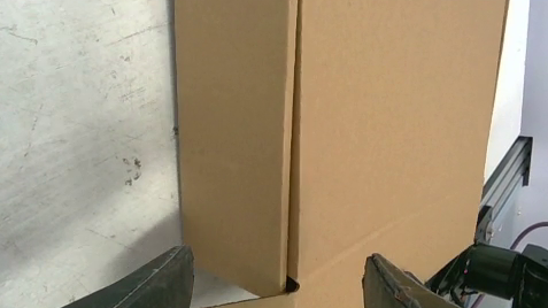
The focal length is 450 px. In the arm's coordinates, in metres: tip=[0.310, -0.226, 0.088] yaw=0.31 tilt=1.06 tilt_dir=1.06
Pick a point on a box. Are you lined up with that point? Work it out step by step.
Box: at (386, 100)
Going straight down, the gripper lands at: (143, 220)
Offset right in the picture: about 0.092 m
Offset up in the picture: about 0.050 m
Picture right, in the arm's axes = (cos(yaw), sin(yaw)) = (cos(0.31), sin(0.31)) = (0.952, 0.305)
Picture up, in the arm's axes = (-sin(yaw), cos(yaw)) = (-0.305, 0.952)
Move = offset right * picture right + offset up * picture up = 0.092 * (0.952, 0.305) + 0.050 * (-0.305, 0.952) = (0.072, 0.076) m
Goal = tip + move = (0.310, -0.226) + (0.072, 0.076) = (0.382, -0.150) m
Length of the move = sqrt(0.072^2 + 0.076^2) = 0.105 m
Lined up (within 0.02 m)? 0.105 >= 0.02, so no
